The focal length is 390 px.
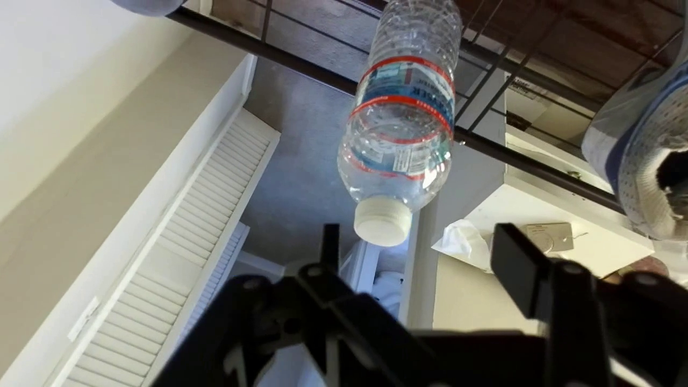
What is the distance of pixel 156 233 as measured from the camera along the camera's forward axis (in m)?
1.282

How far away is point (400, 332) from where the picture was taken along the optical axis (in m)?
0.087

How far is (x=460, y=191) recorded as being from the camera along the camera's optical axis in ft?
4.129

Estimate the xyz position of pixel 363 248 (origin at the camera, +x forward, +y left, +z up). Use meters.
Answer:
(2.676, -0.109, -0.351)

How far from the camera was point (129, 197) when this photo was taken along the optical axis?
40.34 inches

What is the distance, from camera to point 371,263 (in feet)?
8.629

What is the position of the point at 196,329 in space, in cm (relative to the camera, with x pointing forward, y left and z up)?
(9.5, 3.6, -3.2)

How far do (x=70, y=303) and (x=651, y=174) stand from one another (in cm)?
105.9

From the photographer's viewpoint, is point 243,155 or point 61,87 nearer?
point 61,87

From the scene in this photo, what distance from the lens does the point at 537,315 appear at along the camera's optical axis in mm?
132

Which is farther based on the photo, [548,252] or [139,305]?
[139,305]

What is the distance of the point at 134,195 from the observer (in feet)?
3.382

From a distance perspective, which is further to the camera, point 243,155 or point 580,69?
point 243,155

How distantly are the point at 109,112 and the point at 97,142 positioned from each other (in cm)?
12.3

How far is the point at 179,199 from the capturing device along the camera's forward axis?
139.0cm

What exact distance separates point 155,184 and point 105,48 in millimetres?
373

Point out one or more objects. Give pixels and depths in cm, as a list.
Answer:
- bottle [406,118]: 20.2 cm

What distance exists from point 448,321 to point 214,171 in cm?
109.7
